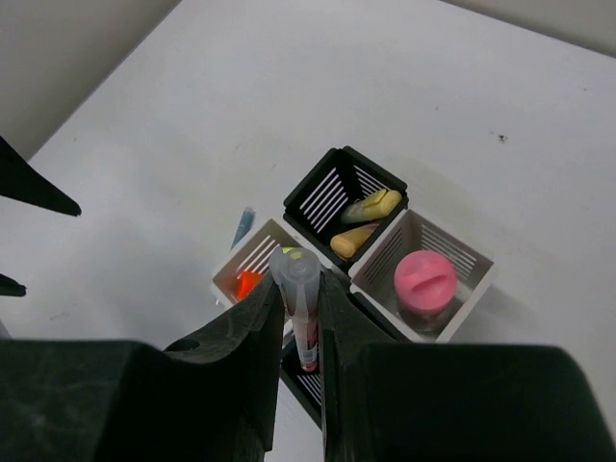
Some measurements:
### depth from camera for the pink lidded jar at column 424, row 280
Give it in inches. Roughly is fine.
Somewhere near 10 inches.

### Based on this photo, what's the distance between the pink lidded jar at column 424, row 280 and the red pen at column 306, row 322? Give it in inches. Roughly is fine.
~5 inches

### Tell me how far into the scene the red pen at column 306, row 322 sits, measured from the camera. Give it in inches. Roughly is fine.
Around 6 inches.

### which is deeper pixel column 539, row 207 or pixel column 474, row 76
Pixel column 474, row 76 is farther.

### Which is closer: pixel column 475, row 31, pixel column 268, row 363?
That would be pixel column 268, row 363.

### What depth would a depth sensor at the camera report for pixel column 485, row 162? Give it in inches. Roughly is fine.
Close to 16 inches.

### Find how much deeper pixel column 100, row 301 is than pixel column 244, row 441 in this image. Give it in inches. Roughly is fine.
by 16 inches

### What's the 3D distance pixel column 474, row 76 to pixel column 539, row 207? Give it in inches. Roughly is fine.
7 inches or so.

